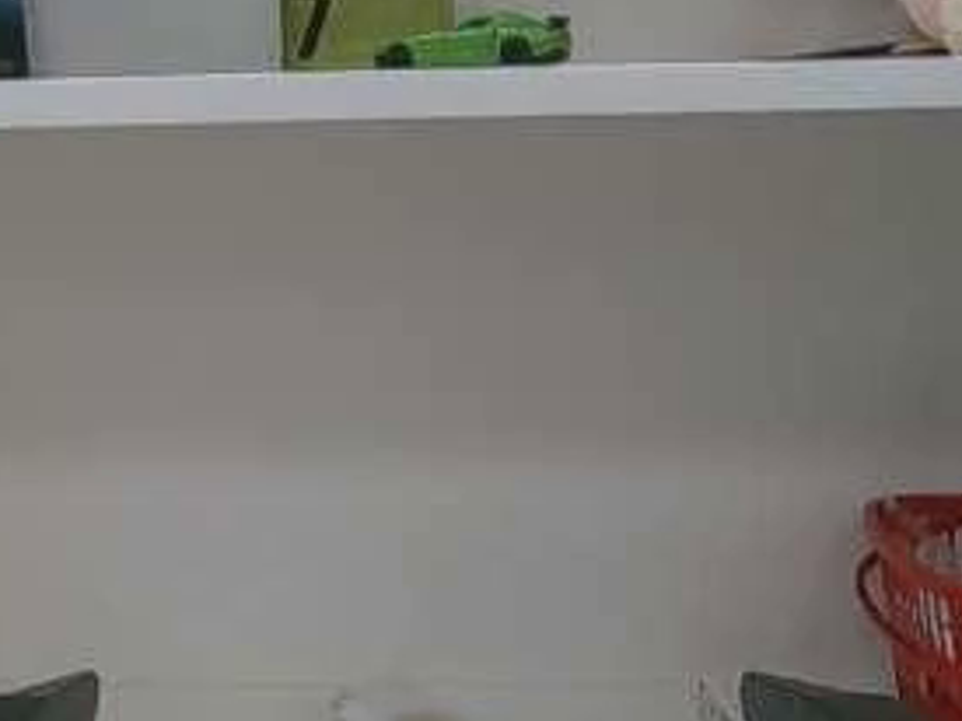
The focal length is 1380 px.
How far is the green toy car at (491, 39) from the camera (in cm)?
55.8
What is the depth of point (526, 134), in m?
0.534
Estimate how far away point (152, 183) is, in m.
0.769
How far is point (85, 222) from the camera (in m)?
0.775
